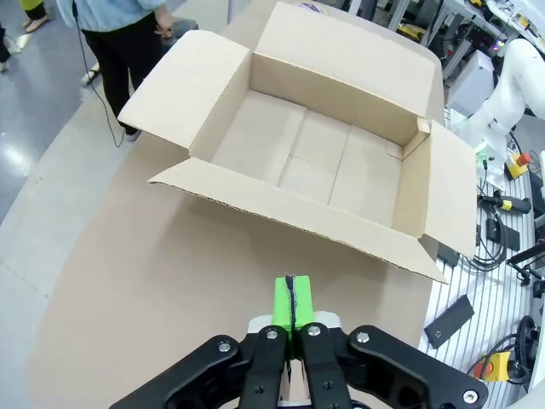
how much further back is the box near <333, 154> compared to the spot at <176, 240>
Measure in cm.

The gap is 10.1 centimeters.

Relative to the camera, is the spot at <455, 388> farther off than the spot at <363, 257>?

no

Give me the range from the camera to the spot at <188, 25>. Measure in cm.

That's 136.5 centimeters.

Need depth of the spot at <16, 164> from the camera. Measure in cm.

That's 137.5 centimeters.

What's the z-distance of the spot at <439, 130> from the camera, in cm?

Somewhere near 49.7 centimeters.

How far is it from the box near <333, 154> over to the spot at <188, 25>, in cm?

~128.6 centimeters

